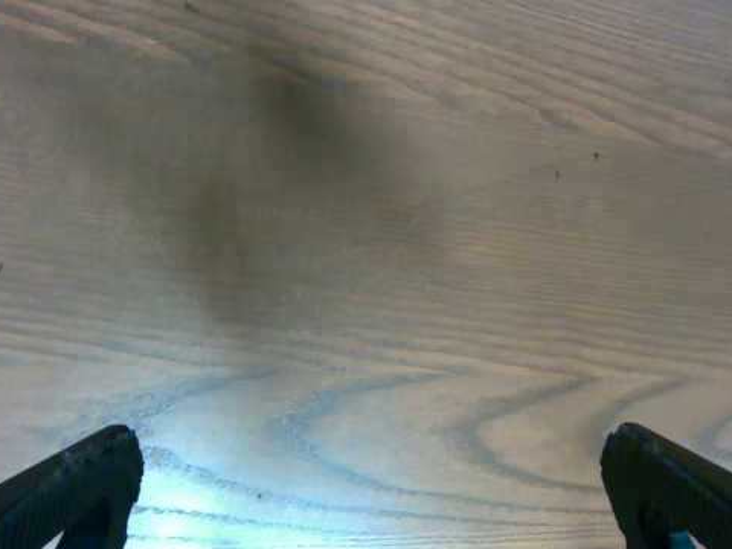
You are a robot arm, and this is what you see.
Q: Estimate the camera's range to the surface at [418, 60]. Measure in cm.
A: roughly 33.9 centimeters
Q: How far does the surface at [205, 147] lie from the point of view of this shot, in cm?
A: roughly 29.8 centimeters
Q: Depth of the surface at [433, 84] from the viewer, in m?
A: roughly 0.340 meters
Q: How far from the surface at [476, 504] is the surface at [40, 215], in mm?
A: roughly 308 millimeters
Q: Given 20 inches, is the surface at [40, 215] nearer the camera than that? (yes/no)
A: yes
